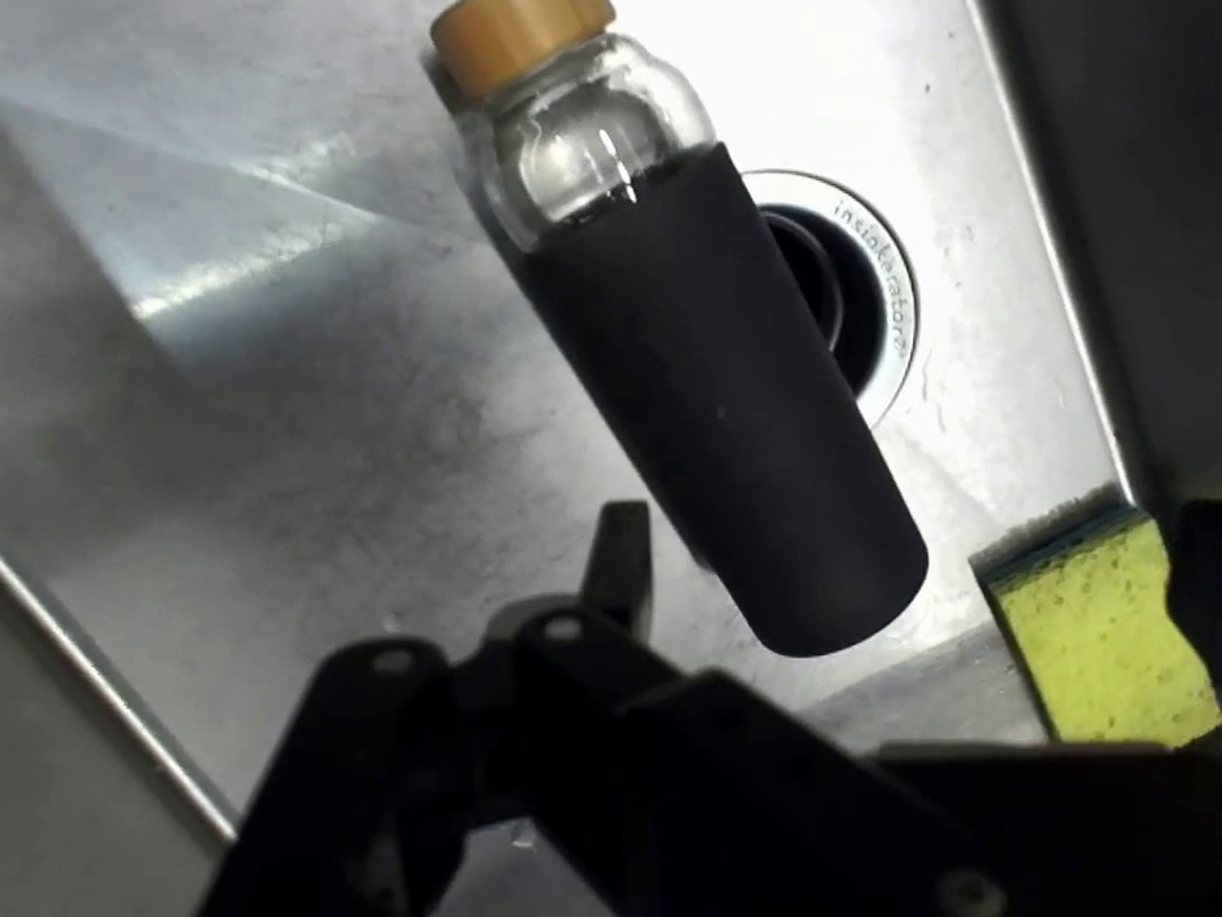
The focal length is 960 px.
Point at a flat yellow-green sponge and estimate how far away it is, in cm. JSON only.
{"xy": [1108, 634], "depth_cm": 43.0}
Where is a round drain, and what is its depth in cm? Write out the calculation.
Location: (885, 284)
Opposite edges: (802, 175), (904, 377)
Apparent size = √((904 − 802)² + (377 − 175)²) = 226 px
True size ≈ 9.1 cm
Distance from the camera = focal length × true size / apparent size = 960 × 9.1 / 226 = 38.7 cm
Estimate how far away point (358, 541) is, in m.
0.36
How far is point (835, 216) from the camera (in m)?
0.37
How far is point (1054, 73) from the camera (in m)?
0.34
